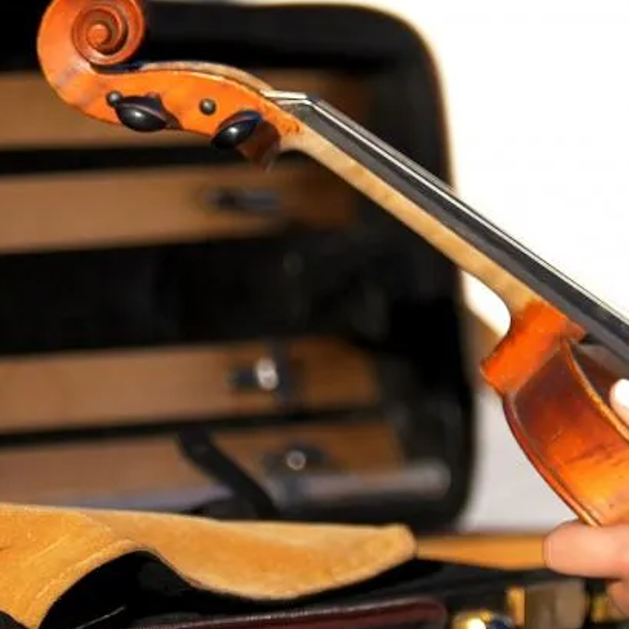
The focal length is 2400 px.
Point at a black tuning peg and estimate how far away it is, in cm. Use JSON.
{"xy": [140, 113], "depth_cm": 86.3}
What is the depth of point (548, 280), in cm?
85.7
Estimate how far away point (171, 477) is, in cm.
113.2
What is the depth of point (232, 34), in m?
1.13
